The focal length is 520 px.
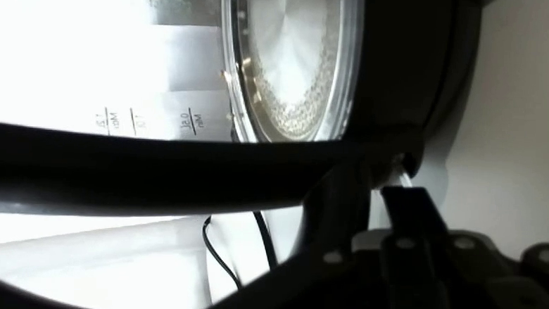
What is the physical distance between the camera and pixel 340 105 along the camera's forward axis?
166mm

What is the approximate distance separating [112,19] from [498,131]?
734 millimetres

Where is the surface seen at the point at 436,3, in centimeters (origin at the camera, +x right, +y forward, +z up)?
(5.2, 16.3, 4.8)

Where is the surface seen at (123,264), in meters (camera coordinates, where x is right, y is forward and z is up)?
(-0.212, 0.748, -0.156)

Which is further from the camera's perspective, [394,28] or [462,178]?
[462,178]

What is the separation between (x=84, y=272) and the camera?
73.9 cm

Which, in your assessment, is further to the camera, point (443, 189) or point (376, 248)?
point (443, 189)

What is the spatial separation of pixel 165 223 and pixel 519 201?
638 millimetres

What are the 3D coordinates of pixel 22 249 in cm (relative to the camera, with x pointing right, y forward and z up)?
(-33.7, 72.3, -12.8)

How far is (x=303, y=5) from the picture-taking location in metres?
0.205

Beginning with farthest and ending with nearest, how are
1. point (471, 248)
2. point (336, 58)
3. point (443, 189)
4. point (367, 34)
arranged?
point (443, 189) → point (336, 58) → point (367, 34) → point (471, 248)

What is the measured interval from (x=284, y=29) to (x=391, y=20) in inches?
3.07

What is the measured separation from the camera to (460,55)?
0.176 m

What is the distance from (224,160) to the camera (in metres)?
0.156

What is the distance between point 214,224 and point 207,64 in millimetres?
298

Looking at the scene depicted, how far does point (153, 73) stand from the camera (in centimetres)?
82.9

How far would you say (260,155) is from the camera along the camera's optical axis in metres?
0.160

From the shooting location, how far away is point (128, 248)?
0.749 m

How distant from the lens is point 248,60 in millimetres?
270

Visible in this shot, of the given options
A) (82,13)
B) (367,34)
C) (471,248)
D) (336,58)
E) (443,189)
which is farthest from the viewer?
(82,13)

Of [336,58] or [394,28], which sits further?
[336,58]

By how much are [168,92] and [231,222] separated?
1.101 feet

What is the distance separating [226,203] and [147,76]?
0.706m
